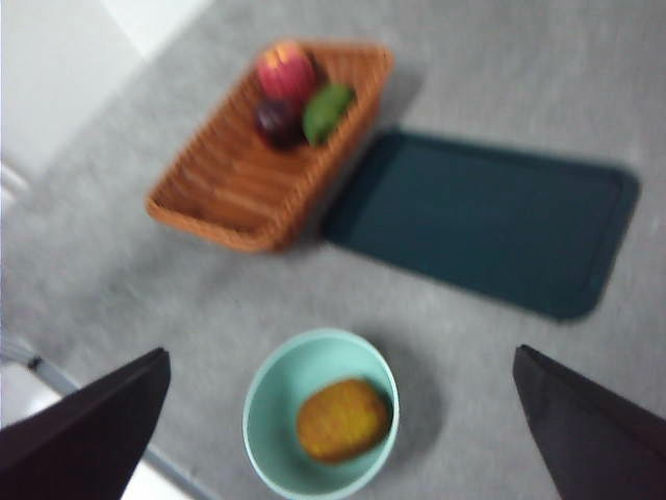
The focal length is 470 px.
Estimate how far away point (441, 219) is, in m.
0.46
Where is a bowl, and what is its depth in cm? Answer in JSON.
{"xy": [273, 436], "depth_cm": 37.5}
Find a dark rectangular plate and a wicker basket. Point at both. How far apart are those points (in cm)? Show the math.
Dark rectangular plate: at (488, 219), depth: about 43.9 cm
Wicker basket: at (229, 181), depth: about 57.5 cm
Difference across the image: about 28.0 cm
Depth difference = 57.5 - 43.9 = 13.6 cm
Distance = sqrt(difference across the image^2 + depth difference^2) = sqrt(28.0^2 + 13.6^2) = 31.1 cm
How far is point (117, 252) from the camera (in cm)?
58.7
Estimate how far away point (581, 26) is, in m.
0.53
